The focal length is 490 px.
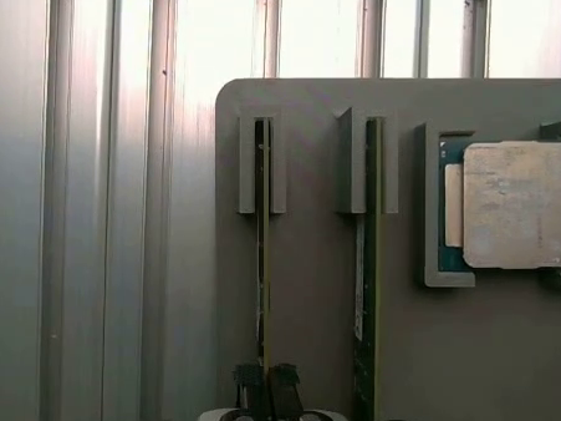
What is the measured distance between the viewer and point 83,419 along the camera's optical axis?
0.602 feet

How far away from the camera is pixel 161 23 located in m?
0.190

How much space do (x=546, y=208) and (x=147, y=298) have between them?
146 mm

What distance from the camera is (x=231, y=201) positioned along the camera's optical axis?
18.2 centimetres

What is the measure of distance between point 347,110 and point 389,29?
0.125 ft

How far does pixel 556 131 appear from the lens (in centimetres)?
18.1

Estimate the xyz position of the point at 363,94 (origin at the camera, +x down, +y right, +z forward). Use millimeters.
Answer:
(-43, 30, 185)

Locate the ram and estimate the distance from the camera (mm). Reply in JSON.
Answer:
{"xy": [261, 269], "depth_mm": 173}

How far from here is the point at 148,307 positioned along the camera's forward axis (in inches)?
7.31

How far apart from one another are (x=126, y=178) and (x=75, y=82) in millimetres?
42

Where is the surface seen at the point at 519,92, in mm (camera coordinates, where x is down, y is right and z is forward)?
(-43, 88, 189)

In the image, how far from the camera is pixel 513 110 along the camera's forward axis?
0.188 metres

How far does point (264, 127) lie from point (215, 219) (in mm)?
43

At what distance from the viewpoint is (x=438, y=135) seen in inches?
6.92

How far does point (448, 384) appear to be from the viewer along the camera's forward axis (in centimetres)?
18.7
